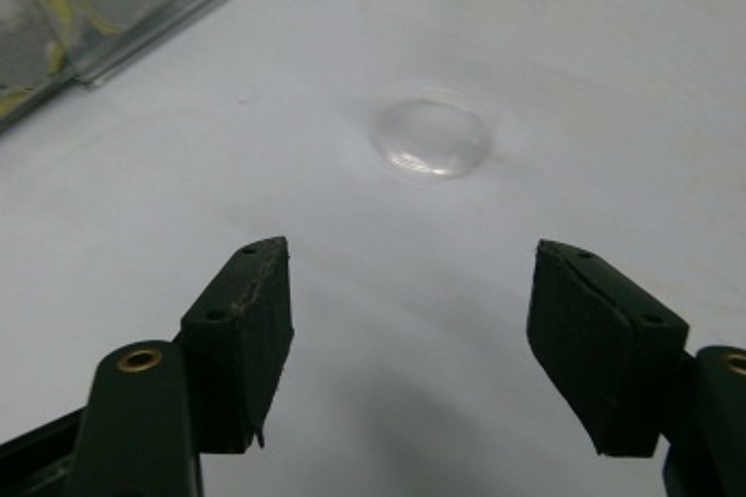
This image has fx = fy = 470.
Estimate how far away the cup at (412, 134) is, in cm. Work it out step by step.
Physical size ~ 5.0 cm
Opposite edges: (370, 134), (491, 134)
Apparent size = 491 - 370 = 121 px
Depth = focal length * physical size / apparent size = 470 * 5.0 / 121 = 19.4 cm
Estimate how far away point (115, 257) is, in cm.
15.7
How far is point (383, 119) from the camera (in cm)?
19.6
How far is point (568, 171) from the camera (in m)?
0.183
